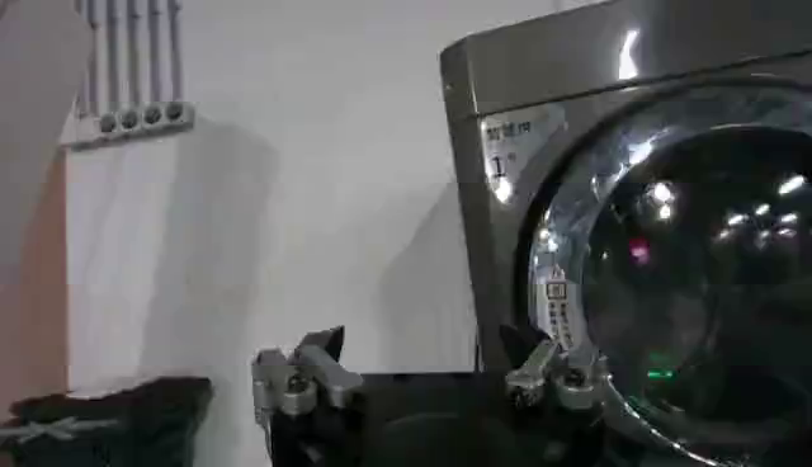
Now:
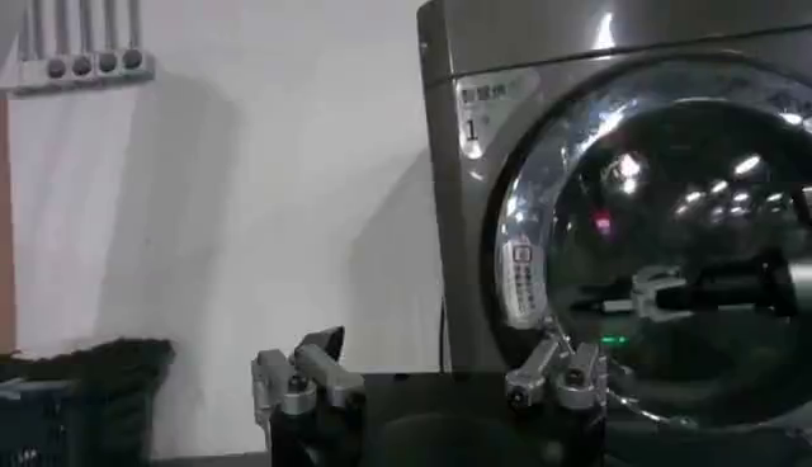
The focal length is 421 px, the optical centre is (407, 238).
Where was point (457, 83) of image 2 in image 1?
[481, 122]
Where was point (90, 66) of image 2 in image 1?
[137, 119]
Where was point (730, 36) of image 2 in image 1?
[761, 59]
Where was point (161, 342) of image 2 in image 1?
[200, 379]
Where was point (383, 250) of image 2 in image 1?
[415, 283]
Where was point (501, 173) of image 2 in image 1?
[531, 207]
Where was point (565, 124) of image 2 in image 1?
[594, 157]
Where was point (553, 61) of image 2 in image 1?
[578, 95]
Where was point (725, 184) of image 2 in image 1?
[768, 208]
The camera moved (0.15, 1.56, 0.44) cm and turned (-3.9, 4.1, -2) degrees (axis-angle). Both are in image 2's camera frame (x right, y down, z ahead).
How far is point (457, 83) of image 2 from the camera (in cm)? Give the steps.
Same point in image 1: (481, 122)
Lens distortion: small
Corrected for the turn = (481, 122) rotated by (3.9, -4.1, 2) degrees = (456, 94)
Shift in y = 94 - 83 = 11 px
Pixels from centre = 94 - 238 = -144 px
Depth = (focal length * move down - pixels from centre * move ahead) / shift = (421 * 1.56 - (-144) * 0.44) / 11 = (656.76 - (-63.36)) / 11 = 720.12 / 11 = 65.5 cm
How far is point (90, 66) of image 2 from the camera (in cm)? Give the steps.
Same point in image 1: (137, 119)
Lens distortion: small
Corrected for the turn = (137, 119) rotated by (3.9, -4.1, 2) degrees = (90, 70)
Shift in y = 70 - 66 = 4 px, too small to triangulate
Estimated depth ~ 157.2 cm
